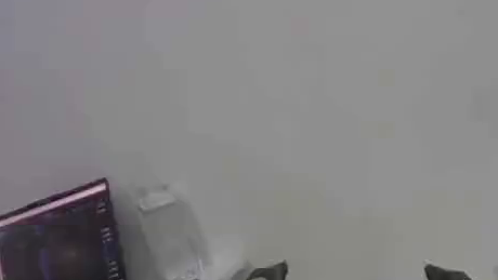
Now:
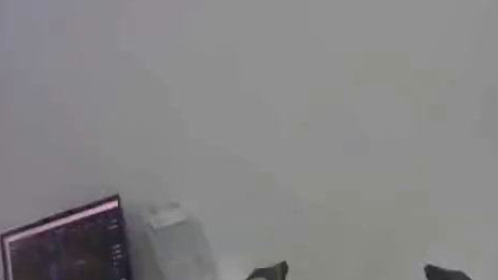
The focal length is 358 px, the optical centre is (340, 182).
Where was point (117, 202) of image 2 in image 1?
[105, 186]
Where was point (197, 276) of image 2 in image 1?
[188, 258]
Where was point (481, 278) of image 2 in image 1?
[468, 252]
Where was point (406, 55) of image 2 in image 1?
[392, 31]
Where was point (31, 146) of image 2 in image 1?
[13, 130]
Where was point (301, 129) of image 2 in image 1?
[288, 107]
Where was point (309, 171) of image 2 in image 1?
[297, 150]
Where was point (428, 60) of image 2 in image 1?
[414, 35]
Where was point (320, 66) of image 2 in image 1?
[307, 43]
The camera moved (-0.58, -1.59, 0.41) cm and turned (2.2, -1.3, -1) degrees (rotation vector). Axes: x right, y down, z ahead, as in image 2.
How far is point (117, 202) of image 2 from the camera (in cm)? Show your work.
In image 1: (105, 186)
Lens distortion: small
Corrected for the turn = (105, 186) rotated by (-2.2, 1.3, 1) degrees = (116, 196)
Parallax in y = 196 − 202 = -6 px, too small to triangulate
Depth by eye ≈ 75.6 cm
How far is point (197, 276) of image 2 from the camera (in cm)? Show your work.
In image 1: (188, 258)
Lens distortion: small
Corrected for the turn = (188, 258) rotated by (-2.2, 1.3, 1) degrees = (195, 269)
Parallax in y = 269 − 276 = -7 px, too small to triangulate
Depth by eye ≈ 75.6 cm
